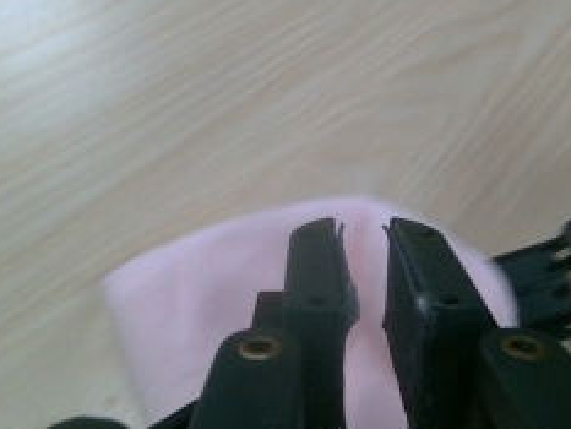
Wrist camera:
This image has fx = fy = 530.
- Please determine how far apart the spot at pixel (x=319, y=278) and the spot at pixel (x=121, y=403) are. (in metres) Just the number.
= 0.10
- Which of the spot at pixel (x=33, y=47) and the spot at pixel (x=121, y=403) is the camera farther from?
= spot at pixel (x=33, y=47)
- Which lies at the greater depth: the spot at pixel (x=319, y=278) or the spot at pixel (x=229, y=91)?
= spot at pixel (x=229, y=91)
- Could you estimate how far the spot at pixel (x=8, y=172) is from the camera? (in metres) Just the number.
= 0.19
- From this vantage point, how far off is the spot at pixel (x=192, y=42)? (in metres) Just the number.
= 0.23
